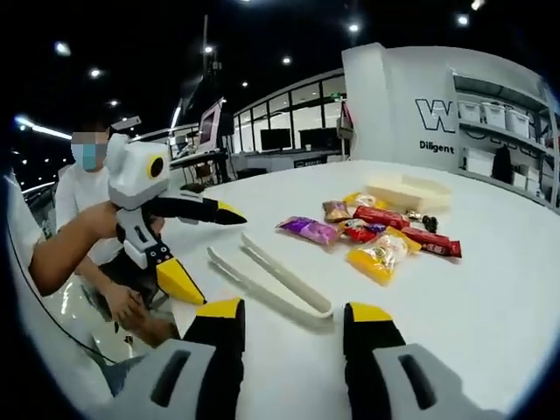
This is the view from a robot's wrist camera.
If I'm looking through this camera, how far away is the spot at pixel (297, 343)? Looks like 9.9 cm.
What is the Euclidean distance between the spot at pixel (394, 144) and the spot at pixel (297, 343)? About 274.3 cm.
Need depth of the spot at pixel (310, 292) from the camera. 13.9 cm or so.
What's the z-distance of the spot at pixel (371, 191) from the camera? Depth: 31.5 cm.
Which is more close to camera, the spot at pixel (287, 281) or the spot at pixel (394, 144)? The spot at pixel (287, 281).
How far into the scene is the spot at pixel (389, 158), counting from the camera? Roughly 219.5 cm.
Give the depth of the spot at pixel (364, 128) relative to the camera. The camera is 227.3 cm from the spot at pixel (364, 128).
